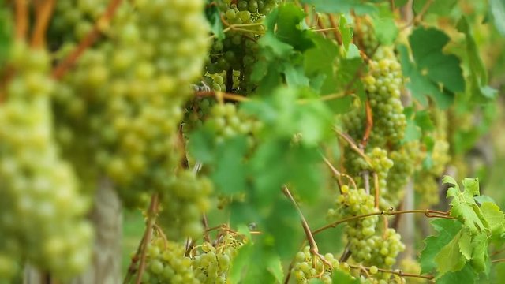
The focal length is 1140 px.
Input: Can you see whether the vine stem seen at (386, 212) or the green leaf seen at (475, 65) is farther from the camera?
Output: The green leaf
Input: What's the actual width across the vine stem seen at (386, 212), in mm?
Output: 4 mm
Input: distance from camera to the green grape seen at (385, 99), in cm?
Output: 180.2 cm
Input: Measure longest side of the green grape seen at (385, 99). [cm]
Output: 15.4 cm
